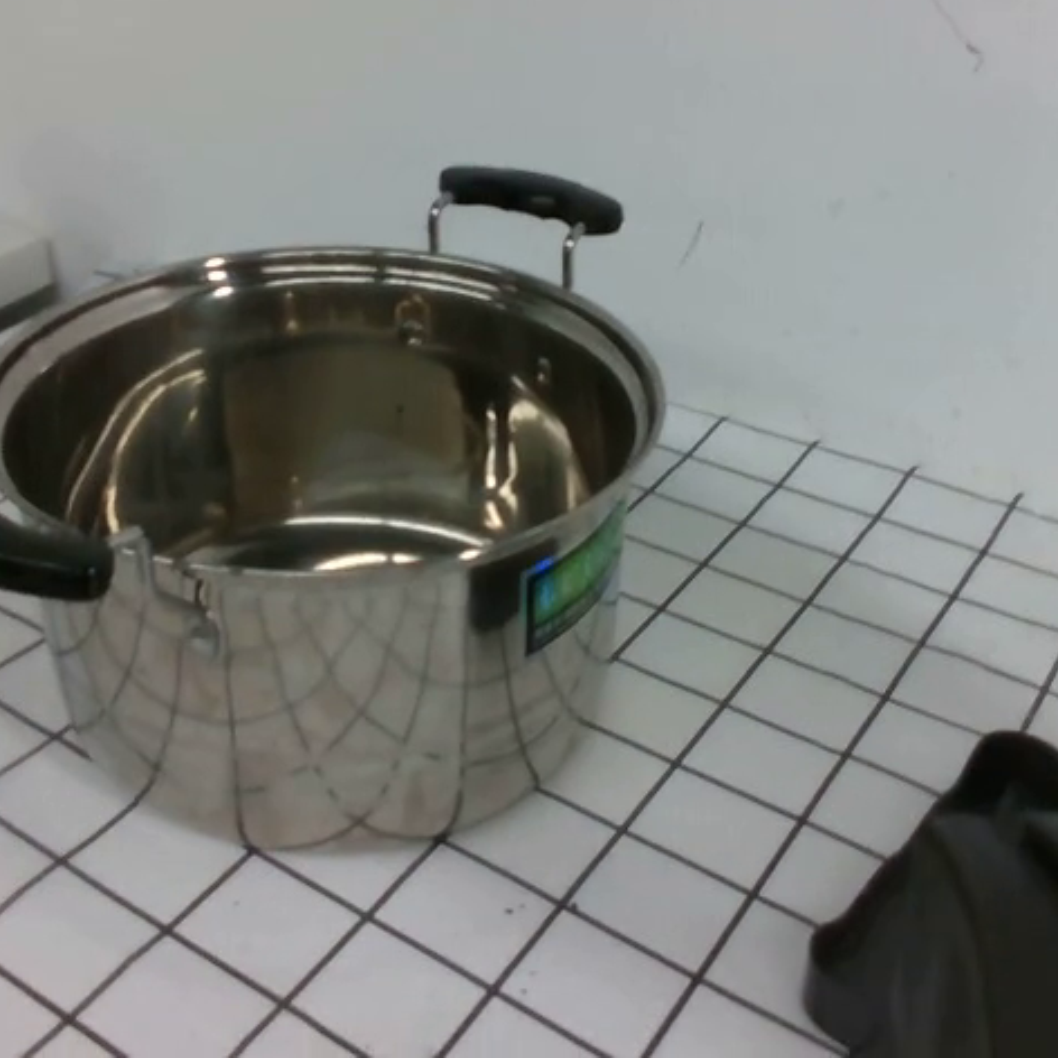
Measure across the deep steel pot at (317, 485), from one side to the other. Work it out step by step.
True size ≈ 20.0 cm
Edge pixels: (49, 637), (655, 430)
Apparent size = √((655 − 49)² + (637 − 430)²) = 640 px
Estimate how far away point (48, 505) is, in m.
0.45
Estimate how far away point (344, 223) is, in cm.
71.8
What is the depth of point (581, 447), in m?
0.51
